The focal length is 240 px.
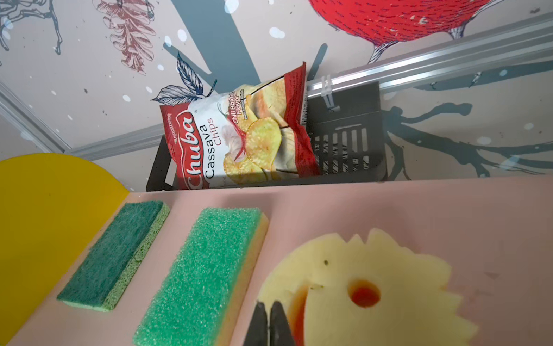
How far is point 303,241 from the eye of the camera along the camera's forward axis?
0.198m

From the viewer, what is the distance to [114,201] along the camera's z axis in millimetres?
344

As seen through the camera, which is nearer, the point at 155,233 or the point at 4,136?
the point at 155,233

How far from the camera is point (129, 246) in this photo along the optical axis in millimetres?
241

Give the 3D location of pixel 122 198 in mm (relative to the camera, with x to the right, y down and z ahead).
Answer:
(-237, 36, 354)

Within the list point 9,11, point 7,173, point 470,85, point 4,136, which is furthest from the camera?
point 4,136

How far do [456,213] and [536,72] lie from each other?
0.299m

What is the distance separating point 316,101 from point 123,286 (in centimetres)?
31.7

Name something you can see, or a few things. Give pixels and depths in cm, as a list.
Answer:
- round smiley sponge (369, 299): 12.5 cm

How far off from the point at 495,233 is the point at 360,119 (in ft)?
0.773

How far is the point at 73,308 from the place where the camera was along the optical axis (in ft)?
0.781

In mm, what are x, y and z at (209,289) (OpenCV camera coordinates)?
(-51, 82, 174)

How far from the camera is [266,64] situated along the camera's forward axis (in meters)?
0.402

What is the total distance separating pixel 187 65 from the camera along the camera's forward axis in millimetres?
435

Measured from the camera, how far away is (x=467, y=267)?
14.6 cm

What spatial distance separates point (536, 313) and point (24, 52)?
80.9 cm

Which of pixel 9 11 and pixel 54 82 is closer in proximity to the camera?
pixel 9 11

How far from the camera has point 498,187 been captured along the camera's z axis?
0.173 m
